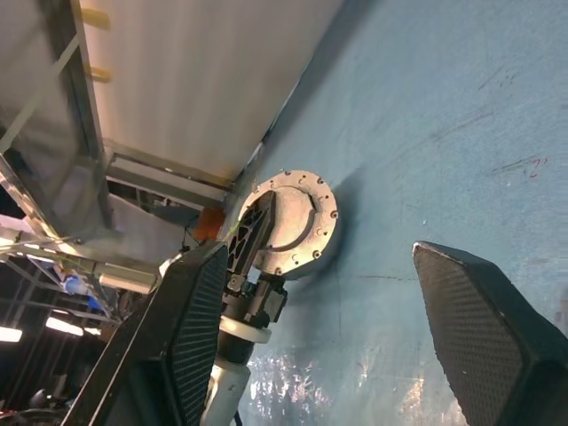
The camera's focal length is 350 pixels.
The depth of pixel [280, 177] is 32cm.
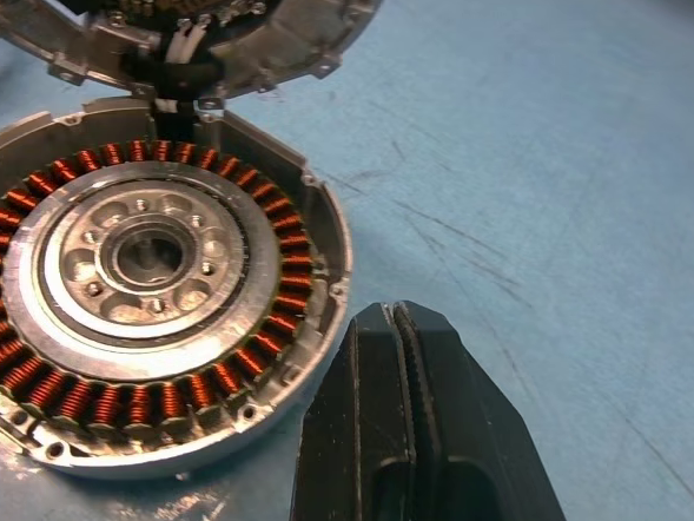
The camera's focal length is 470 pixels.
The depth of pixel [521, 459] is 6cm.
